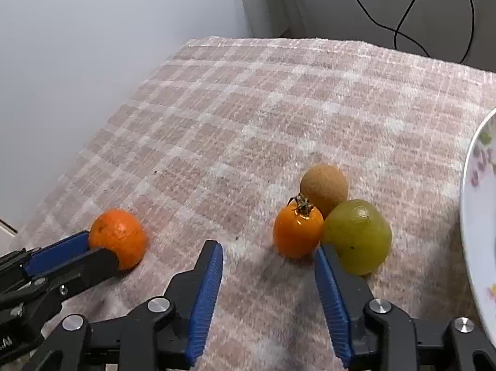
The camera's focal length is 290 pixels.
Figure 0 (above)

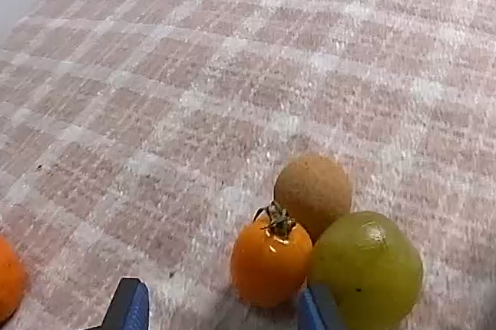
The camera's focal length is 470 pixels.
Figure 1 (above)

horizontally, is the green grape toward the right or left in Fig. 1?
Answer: right
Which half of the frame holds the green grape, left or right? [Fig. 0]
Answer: right
